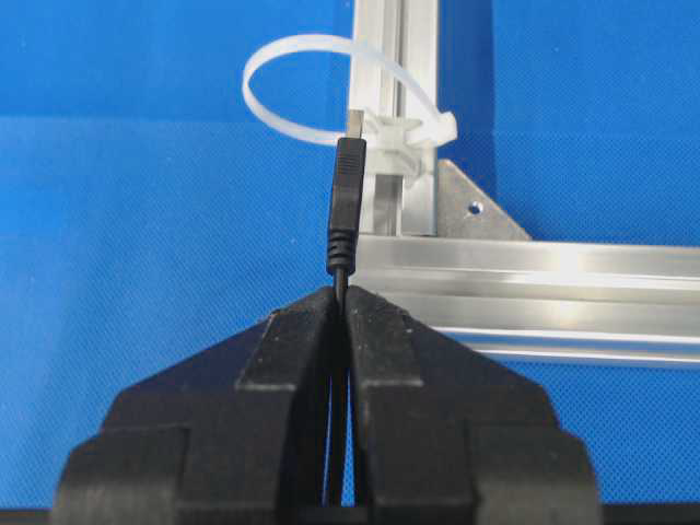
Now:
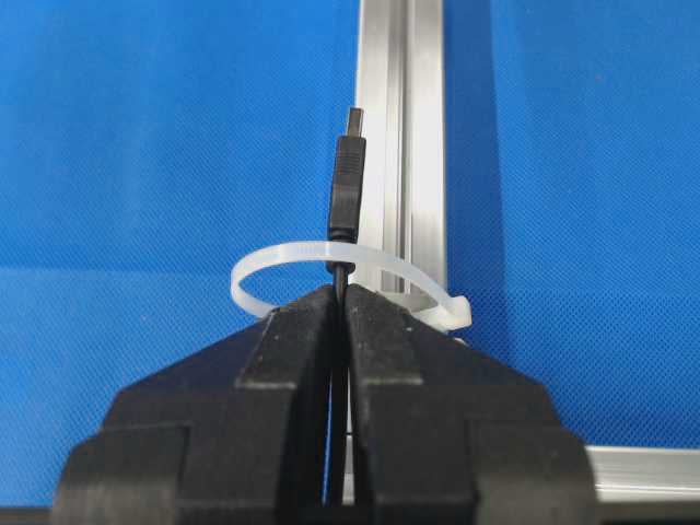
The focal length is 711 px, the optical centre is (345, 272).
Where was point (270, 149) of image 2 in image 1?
[282, 16]
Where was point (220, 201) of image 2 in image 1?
[236, 61]
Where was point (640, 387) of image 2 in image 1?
[614, 214]
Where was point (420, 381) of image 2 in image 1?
on the gripper
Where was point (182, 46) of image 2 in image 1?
out of view
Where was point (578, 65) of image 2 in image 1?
out of view
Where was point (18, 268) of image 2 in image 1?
[54, 119]
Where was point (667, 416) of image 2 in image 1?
[637, 237]
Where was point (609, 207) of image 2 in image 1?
[592, 63]
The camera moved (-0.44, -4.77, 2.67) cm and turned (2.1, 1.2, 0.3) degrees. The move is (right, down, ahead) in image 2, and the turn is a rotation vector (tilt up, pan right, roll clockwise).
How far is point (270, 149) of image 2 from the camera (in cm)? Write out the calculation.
Match in image 1: (282, 16)
Lens distortion: small
Corrected for the turn = (282, 16) rotated by (-2.1, -1.2, -0.3) degrees = (267, 45)
Shift in y = 45 − 149 = -104 px
Pixels from centre = 45 − 272 = -227 px
Depth = (focal length × move down − pixels from centre × move ahead) ÷ shift = (711 × (-4.77) − (-227) × 2.67) ÷ (-104) = (-3391.47 − (-606.09)) ÷ (-104) = -2785.38 ÷ (-104) = 26.8 cm
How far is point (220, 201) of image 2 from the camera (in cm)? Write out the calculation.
Match in image 1: (236, 61)
Lens distortion: small
Corrected for the turn = (236, 61) rotated by (-2.1, -1.2, -0.3) degrees = (221, 89)
Shift in y = 89 − 201 = -112 px
Pixels from centre = 89 − 272 = -183 px
Depth = (focal length × move down − pixels from centre × move ahead) ÷ shift = (711 × (-4.77) − (-183) × 2.67) ÷ (-112) = (-3391.47 − (-488.61)) ÷ (-112) = -2902.86 ÷ (-112) = 25.9 cm
